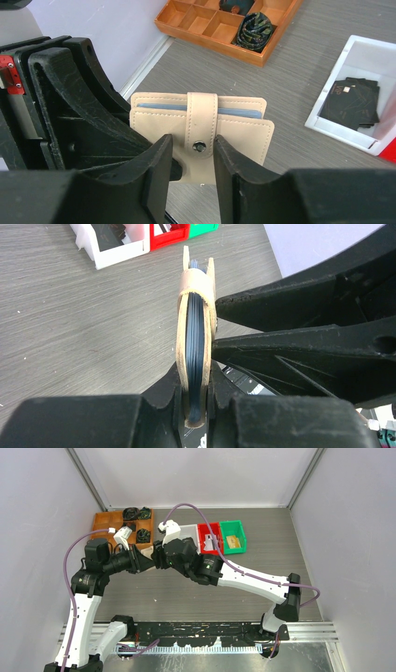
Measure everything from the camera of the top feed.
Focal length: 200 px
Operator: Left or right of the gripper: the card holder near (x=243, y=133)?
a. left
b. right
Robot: b
